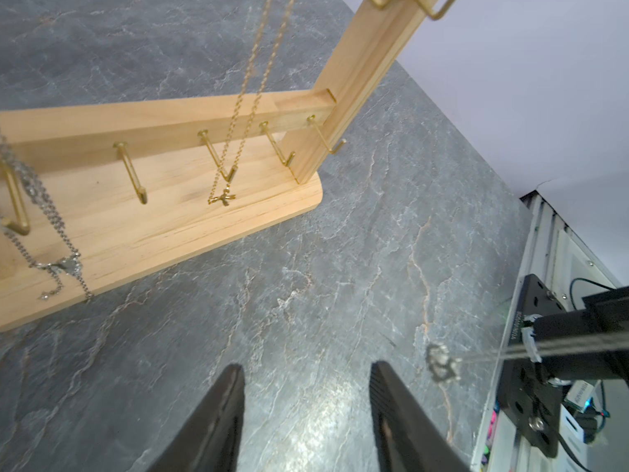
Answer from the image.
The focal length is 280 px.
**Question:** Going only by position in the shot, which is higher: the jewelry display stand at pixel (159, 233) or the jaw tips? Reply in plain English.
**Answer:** In the shot, the jewelry display stand at pixel (159, 233) appears higher than the jaw tips.

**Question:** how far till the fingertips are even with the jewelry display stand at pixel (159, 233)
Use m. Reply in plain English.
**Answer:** 0.106 m along the approach axis.

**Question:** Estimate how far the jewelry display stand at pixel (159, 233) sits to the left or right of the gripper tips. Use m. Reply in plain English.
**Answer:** About 0.099 m left, I think.

